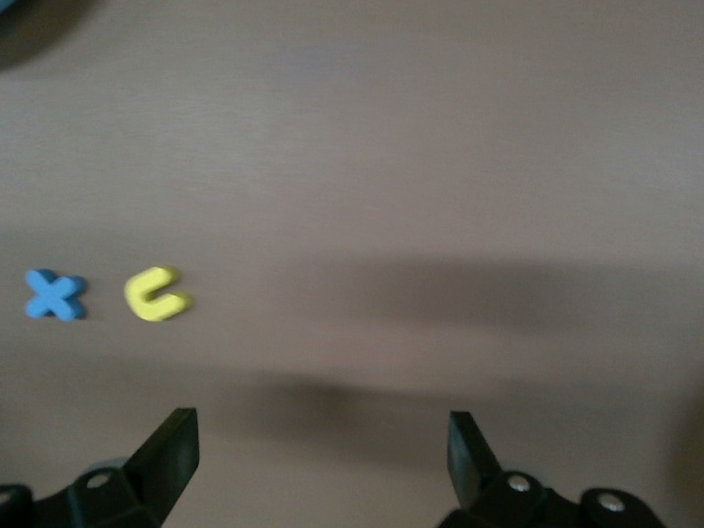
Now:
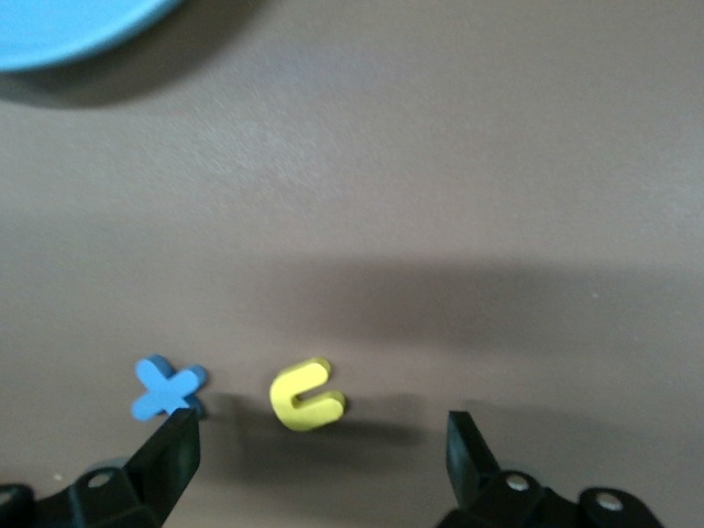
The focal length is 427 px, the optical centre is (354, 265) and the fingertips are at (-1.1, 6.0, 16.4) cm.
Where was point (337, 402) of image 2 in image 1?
[181, 299]
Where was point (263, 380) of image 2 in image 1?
[126, 284]
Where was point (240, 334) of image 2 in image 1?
[106, 250]
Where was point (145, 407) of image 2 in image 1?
[36, 308]
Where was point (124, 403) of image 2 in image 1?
[19, 304]
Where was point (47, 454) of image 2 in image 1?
out of view
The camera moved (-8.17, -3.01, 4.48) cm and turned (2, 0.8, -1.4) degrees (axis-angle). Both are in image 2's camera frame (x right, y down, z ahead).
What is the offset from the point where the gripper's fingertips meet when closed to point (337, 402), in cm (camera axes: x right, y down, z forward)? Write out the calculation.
In image 1: (181, 299)
Lens distortion: small
Without the rotation = (181, 299) rotated by (-2, -0.8, 1.4) degrees = (172, 310)
Parallax in x = 172 − 337 = -165 px
Pixels from centre = 172 − 354 = -182 px
Depth = (focal length × move right − pixels from centre × move ahead) ÷ parallax = (427 × (-8.17) − (-182) × 4.48) ÷ (-165) = (-3488.59 − (-815.36)) ÷ (-165) = -2673.23 ÷ (-165) = 16.2 cm
Right of the camera = (x − centre x) × depth ÷ focal length = (337 − 354) × 16.2 ÷ 427 = -0.6 cm
Down from the camera = (y − centre y) × depth ÷ focal length = (402 − 265) × 16.2 ÷ 427 = 5.2 cm
From the fingertips = (right, down, depth) − fingertips = (-0.6, 5.2, 16.2) − (-1.1, 6.0, 16.4) = (0.5, -0.8, -0.2) cm
Would the fingertips close on that exact spot? yes
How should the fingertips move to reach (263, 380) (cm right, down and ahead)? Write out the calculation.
In image 1: (126, 284)
Lens distortion: small
Without the rotation = (126, 284) rotated by (-2, -0.8, 1.4) degrees = (117, 293)
Parallax in x = 117 − 263 = -146 px
Pixels from centre = 117 − 354 = -237 px
Depth = (focal length × move right − pixels from centre × move ahead) ÷ parallax = (427 × (-8.17) − (-237) × 4.48) ÷ (-146) = (-3488.59 − (-1061.76)) ÷ (-146) = -2426.83 ÷ (-146) = 16.6 cm
Right of the camera = (x − centre x) × depth ÷ focal length = (263 − 354) × 16.6 ÷ 427 = -3.5 cm
Down from the camera = (y − centre y) × depth ÷ focal length = (380 − 265) × 16.6 ÷ 427 = 4.5 cm
From the fingertips = (right, down, depth) − fingertips = (-3.5, 4.5, 16.6) − (-1.1, 6.0, 16.4) = (-2.4, -1.5, 0.2) cm
Would the fingertips close on that exact spot? maybe
